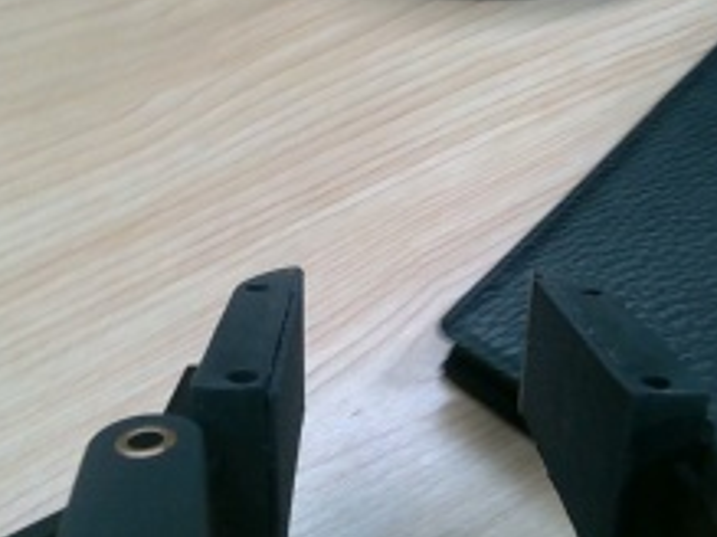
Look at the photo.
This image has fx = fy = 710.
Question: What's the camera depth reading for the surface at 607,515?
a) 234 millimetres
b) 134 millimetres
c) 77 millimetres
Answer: c

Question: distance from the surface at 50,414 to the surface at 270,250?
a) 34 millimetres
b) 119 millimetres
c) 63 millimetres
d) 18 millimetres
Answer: c

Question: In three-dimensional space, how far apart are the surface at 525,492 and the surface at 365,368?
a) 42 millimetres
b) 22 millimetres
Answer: a

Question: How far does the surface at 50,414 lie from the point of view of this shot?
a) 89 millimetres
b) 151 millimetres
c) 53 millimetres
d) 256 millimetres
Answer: b

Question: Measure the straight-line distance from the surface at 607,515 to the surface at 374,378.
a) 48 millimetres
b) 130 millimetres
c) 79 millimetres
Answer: c

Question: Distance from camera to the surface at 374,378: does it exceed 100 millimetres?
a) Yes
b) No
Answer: a

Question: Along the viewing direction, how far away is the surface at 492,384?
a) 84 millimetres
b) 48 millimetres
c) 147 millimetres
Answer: c

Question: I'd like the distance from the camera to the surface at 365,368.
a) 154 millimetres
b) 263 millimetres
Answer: a

